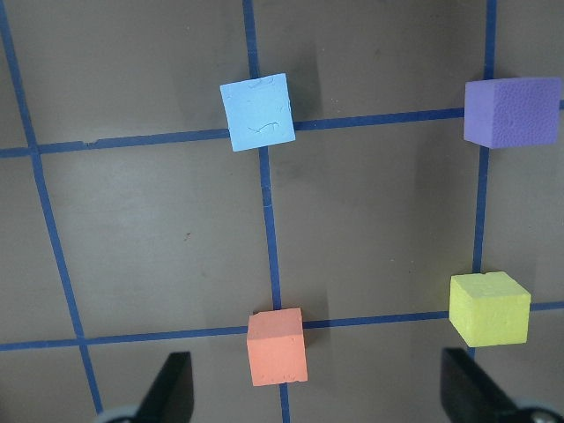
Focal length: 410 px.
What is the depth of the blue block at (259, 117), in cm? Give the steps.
Actual size ≈ 5.9 cm
Edges: (252, 80), (265, 145)
Apparent size = √((265 - 252)² + (145 - 80)²) = 66 px
Distance = focal length × actual size / apparent size = 410 × 5.9 / 66 = 36.7 cm
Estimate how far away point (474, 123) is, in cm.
40.7
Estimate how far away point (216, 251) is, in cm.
47.1
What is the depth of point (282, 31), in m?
0.404
